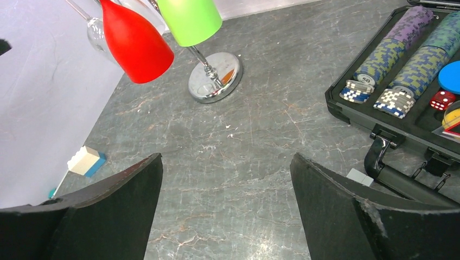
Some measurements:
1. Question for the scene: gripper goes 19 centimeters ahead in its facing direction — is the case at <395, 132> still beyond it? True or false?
False.
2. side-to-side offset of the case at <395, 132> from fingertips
For the case at <395, 132>: 8.4 inches to the right.
